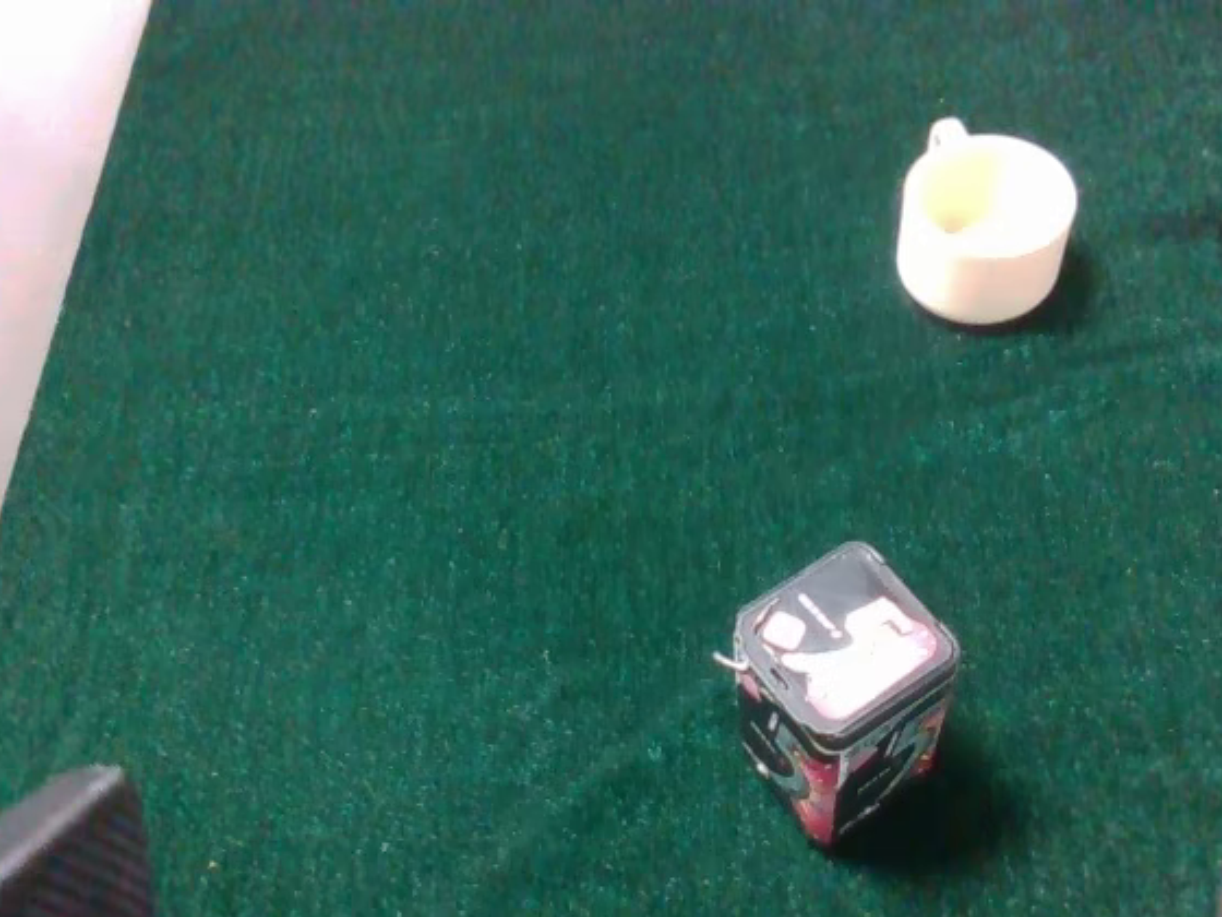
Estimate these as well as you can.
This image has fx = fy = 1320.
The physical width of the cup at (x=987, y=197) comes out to 56 millimeters.
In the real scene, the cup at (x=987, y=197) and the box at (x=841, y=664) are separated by 231 millimeters, point to point.
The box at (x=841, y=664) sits 313 millimeters from the camera.
